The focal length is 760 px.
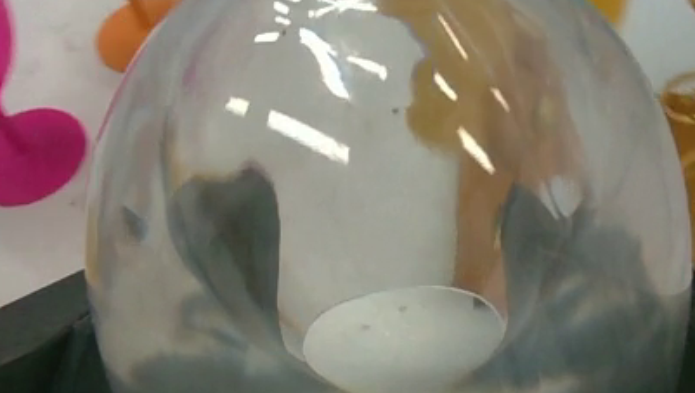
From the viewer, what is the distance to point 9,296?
44.3cm

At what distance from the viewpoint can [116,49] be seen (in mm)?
535

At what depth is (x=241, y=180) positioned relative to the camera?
8.8 centimetres

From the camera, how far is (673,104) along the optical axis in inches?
17.52

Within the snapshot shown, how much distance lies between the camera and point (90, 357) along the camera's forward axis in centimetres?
9.3

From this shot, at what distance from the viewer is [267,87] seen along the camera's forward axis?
0.09 meters

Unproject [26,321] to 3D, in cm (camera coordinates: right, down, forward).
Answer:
(-3.7, 1.4, 9.3)

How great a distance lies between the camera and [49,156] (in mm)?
491

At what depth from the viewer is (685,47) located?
1.608 feet

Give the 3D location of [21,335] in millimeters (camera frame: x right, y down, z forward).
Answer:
(-36, 15, 89)

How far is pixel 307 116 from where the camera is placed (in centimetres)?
8.8
